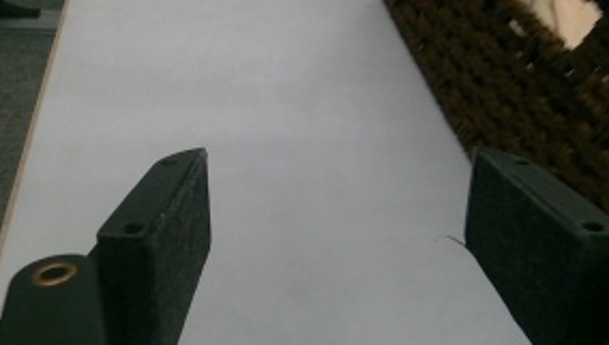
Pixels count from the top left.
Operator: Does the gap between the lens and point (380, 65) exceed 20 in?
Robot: no
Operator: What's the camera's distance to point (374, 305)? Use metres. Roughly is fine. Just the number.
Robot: 0.18
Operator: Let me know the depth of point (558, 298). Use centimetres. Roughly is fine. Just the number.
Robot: 7
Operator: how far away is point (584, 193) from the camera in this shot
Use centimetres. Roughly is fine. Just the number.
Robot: 18
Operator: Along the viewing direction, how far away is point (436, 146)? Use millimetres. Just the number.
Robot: 240
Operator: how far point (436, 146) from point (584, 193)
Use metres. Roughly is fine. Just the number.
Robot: 0.08
